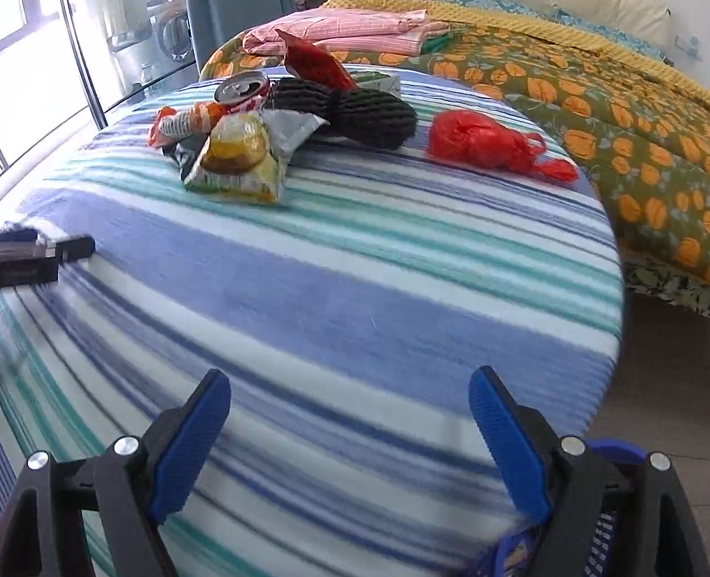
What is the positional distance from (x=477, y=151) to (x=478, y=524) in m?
0.241

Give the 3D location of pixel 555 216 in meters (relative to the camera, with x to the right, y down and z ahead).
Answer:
(0.143, -0.051, 0.213)

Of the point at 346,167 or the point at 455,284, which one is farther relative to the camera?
the point at 346,167

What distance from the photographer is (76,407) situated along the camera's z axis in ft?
0.425

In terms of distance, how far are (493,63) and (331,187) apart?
1.353 ft

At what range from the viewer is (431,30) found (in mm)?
508

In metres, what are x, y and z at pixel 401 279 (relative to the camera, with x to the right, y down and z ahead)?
(0.024, -0.005, 0.179)

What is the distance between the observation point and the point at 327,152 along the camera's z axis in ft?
0.890

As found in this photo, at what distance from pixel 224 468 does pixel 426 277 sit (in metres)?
0.133

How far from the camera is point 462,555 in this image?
0.306 ft

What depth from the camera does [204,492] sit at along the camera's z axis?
0.110m

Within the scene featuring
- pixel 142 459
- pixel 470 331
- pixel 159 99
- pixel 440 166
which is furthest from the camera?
pixel 159 99

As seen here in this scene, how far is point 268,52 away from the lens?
1.772ft

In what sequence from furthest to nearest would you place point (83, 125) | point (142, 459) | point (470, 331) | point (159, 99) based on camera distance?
point (83, 125)
point (159, 99)
point (470, 331)
point (142, 459)

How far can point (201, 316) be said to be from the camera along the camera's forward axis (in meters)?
0.167

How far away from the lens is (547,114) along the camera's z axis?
394mm

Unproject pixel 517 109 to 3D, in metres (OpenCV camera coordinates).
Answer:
(0.233, -0.255, 0.407)

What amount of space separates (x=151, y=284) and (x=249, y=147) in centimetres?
10.9

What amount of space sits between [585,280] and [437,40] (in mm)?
613

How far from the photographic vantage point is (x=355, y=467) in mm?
118

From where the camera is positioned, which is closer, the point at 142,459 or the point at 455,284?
the point at 142,459

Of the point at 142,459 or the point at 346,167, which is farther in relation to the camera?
the point at 346,167

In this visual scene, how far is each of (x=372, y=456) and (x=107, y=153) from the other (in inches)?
17.99
